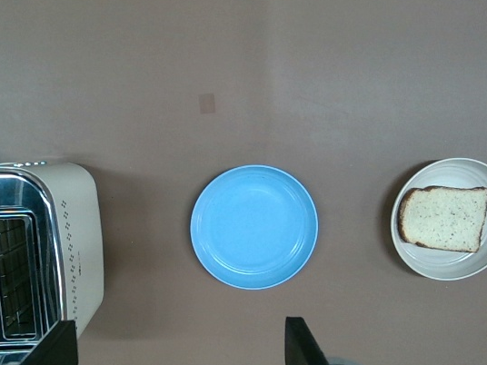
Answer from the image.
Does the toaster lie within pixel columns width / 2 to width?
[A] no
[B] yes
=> [A] no
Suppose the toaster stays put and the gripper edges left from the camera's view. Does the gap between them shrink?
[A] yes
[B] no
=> [A] yes
